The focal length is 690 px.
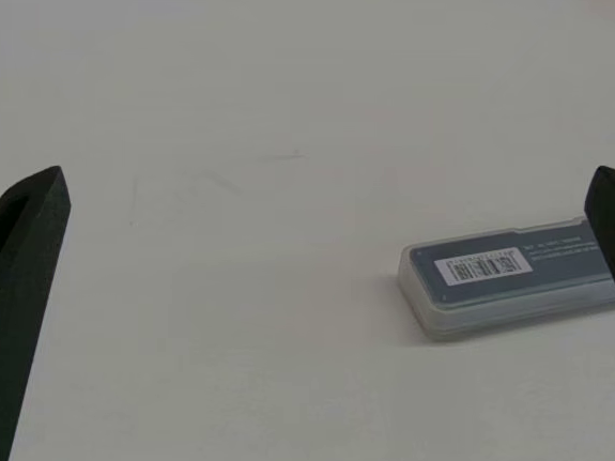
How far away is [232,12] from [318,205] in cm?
20.2

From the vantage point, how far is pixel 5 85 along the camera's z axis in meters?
0.369

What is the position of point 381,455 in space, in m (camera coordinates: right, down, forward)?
(0.022, 0.069, 0.213)

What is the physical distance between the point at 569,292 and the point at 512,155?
0.335ft

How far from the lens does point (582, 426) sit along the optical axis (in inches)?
8.80

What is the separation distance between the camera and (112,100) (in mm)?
361

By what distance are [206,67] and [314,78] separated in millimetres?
62

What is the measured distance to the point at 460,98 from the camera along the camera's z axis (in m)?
0.375

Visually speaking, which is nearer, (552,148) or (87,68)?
(552,148)

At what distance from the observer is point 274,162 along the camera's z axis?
12.77 inches

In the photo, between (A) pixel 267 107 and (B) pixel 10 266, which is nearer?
(B) pixel 10 266

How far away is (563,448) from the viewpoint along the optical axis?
217 mm

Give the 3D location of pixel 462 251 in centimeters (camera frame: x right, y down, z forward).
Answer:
(5.8, 0.8, 26.1)

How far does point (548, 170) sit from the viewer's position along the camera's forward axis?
0.328m

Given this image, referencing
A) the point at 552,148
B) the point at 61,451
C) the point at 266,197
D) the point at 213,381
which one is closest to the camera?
the point at 61,451

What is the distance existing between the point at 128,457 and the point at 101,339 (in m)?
0.049

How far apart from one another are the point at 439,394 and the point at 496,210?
10.5 centimetres

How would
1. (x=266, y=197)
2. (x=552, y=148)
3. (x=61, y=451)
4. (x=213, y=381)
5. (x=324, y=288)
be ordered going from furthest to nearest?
(x=552, y=148)
(x=266, y=197)
(x=324, y=288)
(x=213, y=381)
(x=61, y=451)

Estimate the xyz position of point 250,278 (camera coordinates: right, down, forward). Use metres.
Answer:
(-0.022, 0.019, 0.267)

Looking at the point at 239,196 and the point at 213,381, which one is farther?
the point at 239,196

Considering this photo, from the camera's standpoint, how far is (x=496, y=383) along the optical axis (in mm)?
234

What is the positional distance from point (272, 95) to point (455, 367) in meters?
0.191

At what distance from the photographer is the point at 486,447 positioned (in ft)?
0.710
